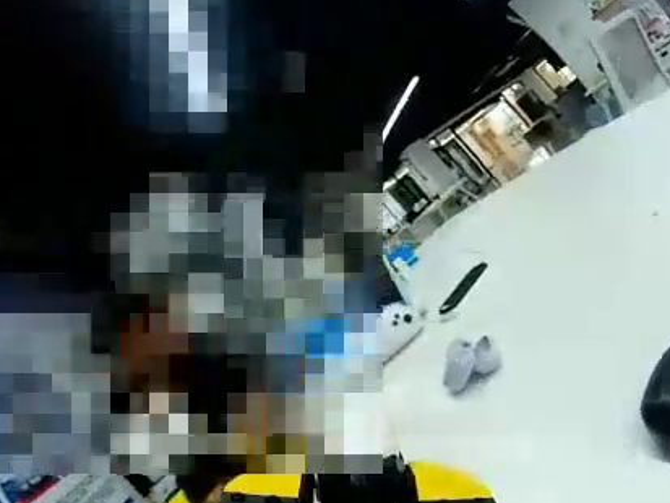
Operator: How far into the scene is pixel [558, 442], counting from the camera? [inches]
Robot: Pixel [558, 442] has a depth from the camera of 5.5 in.
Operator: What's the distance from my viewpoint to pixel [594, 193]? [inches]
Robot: The camera sees pixel [594, 193] at a depth of 15.6 in.
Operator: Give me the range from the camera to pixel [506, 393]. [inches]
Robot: From the viewpoint of this photo, pixel [506, 393] is 8.7 in away.
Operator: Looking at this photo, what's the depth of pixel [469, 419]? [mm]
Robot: From the lens, pixel [469, 419] is about 229 mm away.
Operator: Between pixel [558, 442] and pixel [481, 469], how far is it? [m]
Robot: Going straight from pixel [481, 469] to pixel [558, 442] covers 0.056 m.
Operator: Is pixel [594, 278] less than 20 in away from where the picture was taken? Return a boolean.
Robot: True
